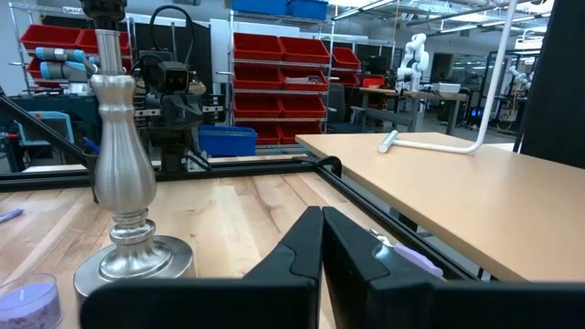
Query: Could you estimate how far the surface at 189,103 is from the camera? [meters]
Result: 0.550 meters
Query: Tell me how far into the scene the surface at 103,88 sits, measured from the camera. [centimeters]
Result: 27.1 centimeters
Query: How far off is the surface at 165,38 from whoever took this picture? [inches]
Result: 138.7 inches
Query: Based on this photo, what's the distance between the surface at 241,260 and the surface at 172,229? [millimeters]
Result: 148 millimeters
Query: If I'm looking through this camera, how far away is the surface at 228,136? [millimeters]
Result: 2599 millimeters
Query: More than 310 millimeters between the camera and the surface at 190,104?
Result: yes
